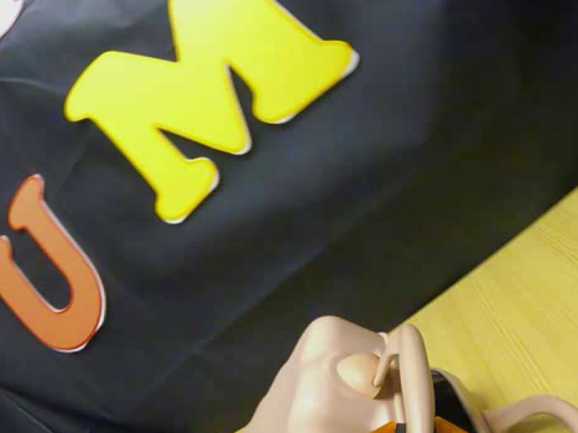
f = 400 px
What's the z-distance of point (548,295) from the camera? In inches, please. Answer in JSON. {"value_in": 13.9}
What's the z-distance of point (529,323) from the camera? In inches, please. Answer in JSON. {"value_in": 13.6}
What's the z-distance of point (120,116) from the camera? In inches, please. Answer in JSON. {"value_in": 19.0}
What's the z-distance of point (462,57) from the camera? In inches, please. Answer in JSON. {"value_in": 15.9}
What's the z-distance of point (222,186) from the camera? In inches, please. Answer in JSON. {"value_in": 19.3}
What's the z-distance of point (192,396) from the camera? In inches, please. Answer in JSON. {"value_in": 23.6}
